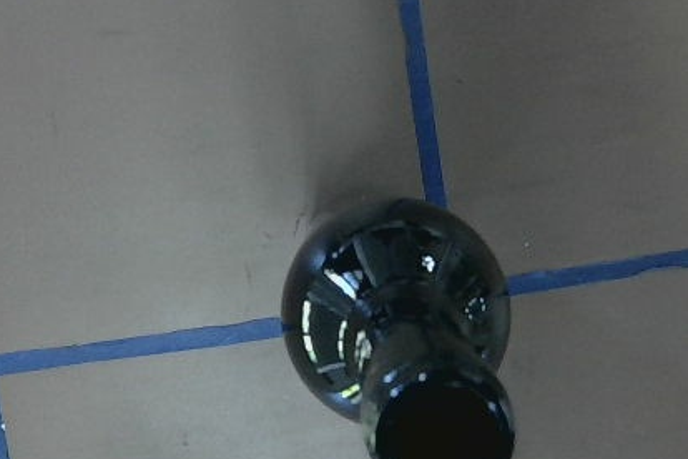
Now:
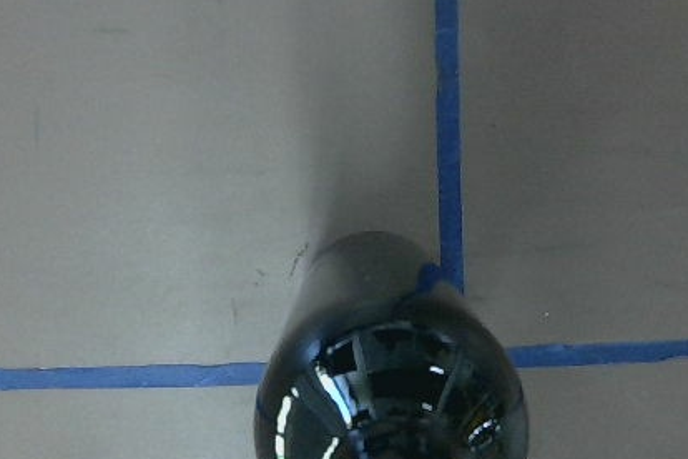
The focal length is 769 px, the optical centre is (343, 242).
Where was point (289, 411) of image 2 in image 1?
[310, 313]
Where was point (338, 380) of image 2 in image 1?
[345, 275]
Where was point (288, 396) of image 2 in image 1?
[306, 301]
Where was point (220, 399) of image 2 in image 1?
[243, 355]
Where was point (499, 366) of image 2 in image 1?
[483, 257]
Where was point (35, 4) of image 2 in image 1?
[42, 17]
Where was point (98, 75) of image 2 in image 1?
[104, 74]
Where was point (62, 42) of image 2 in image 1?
[69, 48]
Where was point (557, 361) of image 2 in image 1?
[541, 286]
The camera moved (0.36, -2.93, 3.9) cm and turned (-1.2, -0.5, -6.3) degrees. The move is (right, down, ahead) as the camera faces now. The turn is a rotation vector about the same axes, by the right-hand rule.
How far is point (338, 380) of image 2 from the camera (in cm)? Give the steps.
Match in image 1: (345, 275)
Lens distortion: small
With the camera's turn undone = (345, 275) rotated by (1.2, 0.5, 6.3) degrees = (349, 259)
Disparity in y = 259 − 380 = -121 px
Pixels from centre = 259 − 242 = 17 px
Depth = (focal length × move down − pixels from centre × move ahead) ÷ disparity = (769 × (-2.93) − 17 × 3.9) ÷ (-121) = (-2253.17 − 66.3) ÷ (-121) = -2319.47 ÷ (-121) = 19.2 cm
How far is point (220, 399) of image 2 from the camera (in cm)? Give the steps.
Match in image 1: (243, 355)
Lens distortion: small
With the camera's turn undone = (243, 355) rotated by (1.2, 0.5, 6.3) degrees = (239, 327)
Disparity in y = 327 − 399 = -72 px
Pixels from centre = 327 − 242 = 85 px
Depth = (focal length × move down − pixels from centre × move ahead) ÷ disparity = (769 × (-2.93) − 85 × 3.9) ÷ (-72) = (-2253.17 − 331.5) ÷ (-72) = -2584.67 ÷ (-72) = 35.9 cm
